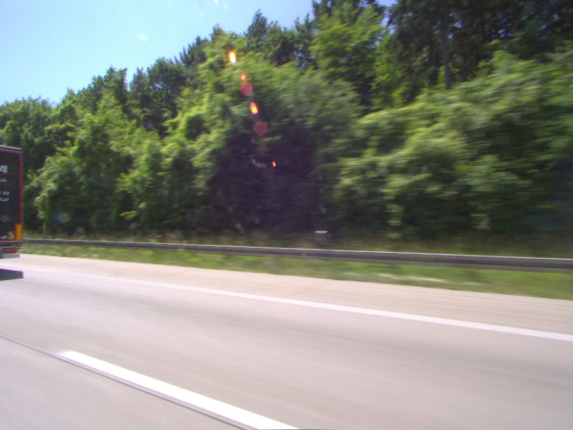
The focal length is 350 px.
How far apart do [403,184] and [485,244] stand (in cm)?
333

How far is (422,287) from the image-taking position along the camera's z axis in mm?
8604

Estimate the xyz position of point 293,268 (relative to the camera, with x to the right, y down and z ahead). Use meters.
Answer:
(0.22, 1.65, 11.27)

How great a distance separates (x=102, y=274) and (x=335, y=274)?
7.29 meters

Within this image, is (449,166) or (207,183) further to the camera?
(207,183)

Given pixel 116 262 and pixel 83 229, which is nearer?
pixel 116 262

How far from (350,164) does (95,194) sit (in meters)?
19.2

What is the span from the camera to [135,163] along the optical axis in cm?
2372

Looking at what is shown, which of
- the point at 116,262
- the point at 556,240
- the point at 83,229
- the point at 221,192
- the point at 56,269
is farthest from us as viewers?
the point at 83,229

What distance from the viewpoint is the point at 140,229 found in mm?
21625

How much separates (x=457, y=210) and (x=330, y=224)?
4.89 m

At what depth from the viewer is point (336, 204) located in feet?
48.3

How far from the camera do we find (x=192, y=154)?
19311 millimetres

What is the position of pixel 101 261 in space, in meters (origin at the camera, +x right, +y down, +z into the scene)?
(-8.10, 1.94, 15.57)

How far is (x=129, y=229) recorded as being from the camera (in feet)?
74.7

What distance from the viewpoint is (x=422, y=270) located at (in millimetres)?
9396

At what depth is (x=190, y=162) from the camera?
18.8m

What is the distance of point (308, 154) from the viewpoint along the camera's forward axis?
16.8 m

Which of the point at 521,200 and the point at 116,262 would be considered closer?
the point at 521,200

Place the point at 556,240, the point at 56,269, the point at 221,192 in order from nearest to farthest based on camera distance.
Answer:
the point at 556,240 < the point at 56,269 < the point at 221,192

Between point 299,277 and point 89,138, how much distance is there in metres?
20.7

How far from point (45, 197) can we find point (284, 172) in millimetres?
19536

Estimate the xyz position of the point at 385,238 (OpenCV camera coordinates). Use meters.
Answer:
(3.77, 0.85, 13.37)
